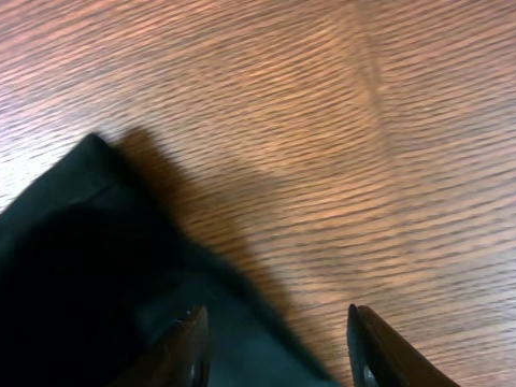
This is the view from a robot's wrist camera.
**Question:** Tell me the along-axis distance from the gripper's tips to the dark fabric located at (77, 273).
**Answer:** Looks like 0.042 m.

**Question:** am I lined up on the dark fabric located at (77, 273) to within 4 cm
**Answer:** no

